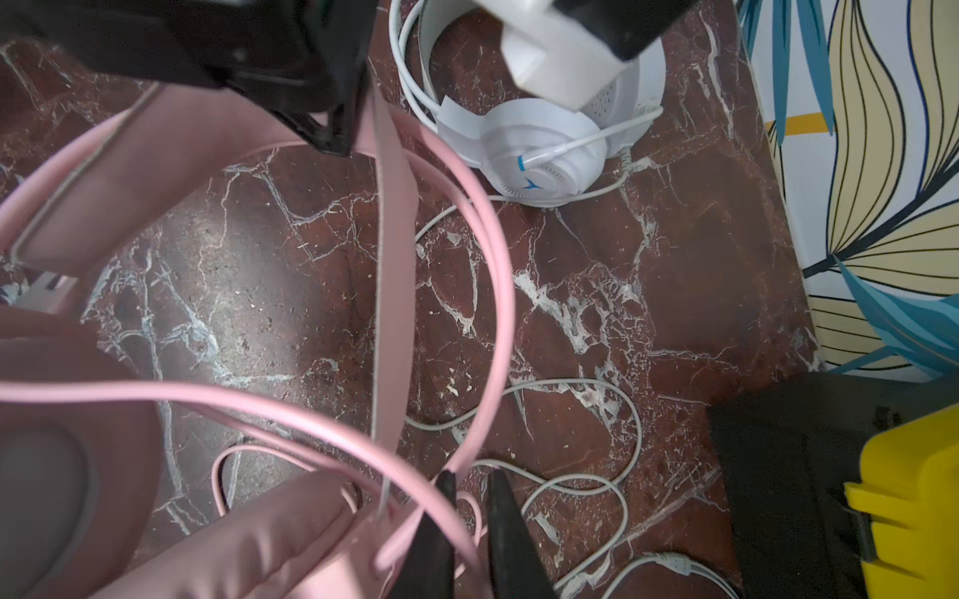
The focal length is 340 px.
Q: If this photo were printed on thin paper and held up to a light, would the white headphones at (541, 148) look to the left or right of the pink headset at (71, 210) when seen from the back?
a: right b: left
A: b
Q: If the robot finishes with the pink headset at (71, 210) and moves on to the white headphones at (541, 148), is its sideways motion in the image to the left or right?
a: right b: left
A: a
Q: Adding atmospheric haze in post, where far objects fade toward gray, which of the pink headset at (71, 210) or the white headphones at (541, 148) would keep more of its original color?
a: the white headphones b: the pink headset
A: b
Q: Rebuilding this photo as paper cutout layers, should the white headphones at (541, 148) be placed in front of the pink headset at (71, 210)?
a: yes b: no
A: b
